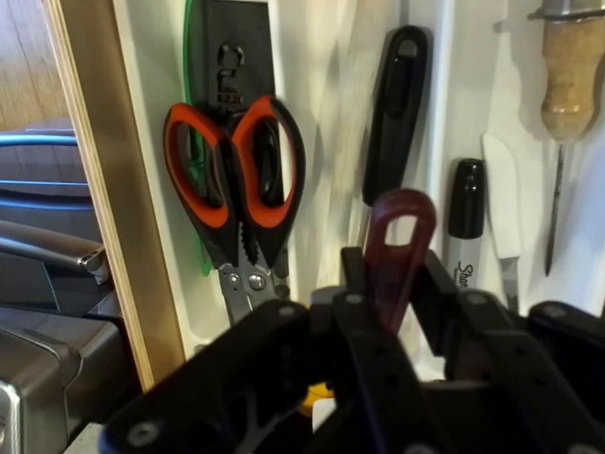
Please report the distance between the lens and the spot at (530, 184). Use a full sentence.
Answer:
The spot at (530, 184) sits 0.283 m from the camera.
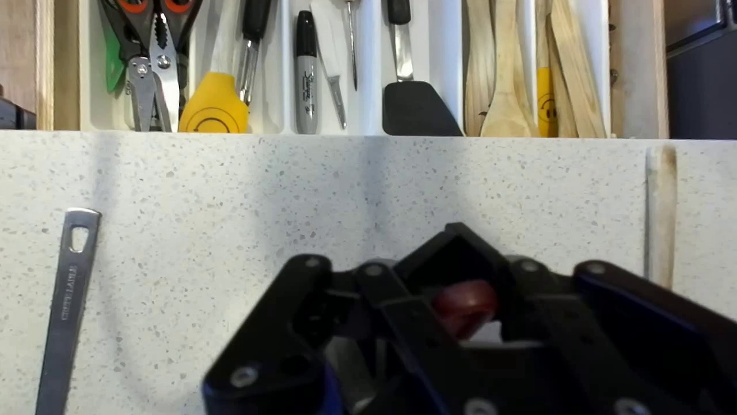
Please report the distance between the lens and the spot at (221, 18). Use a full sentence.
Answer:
The spot at (221, 18) sits 0.443 m from the camera.
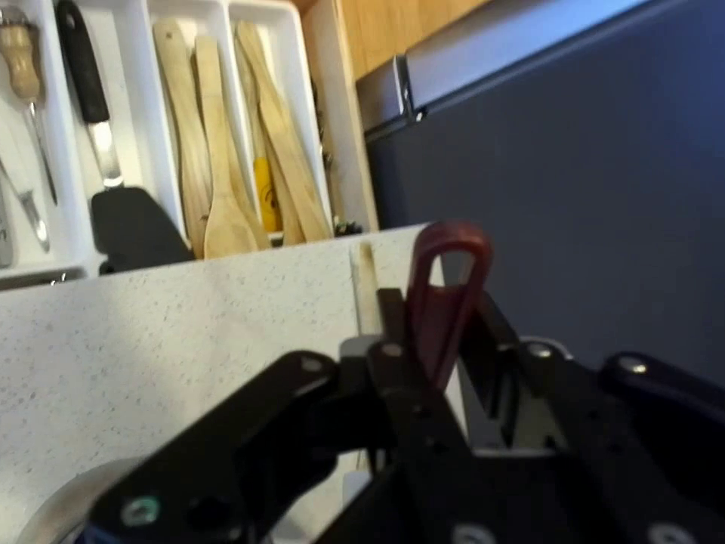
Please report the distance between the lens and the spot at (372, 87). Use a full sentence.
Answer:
The spot at (372, 87) sits 0.729 m from the camera.
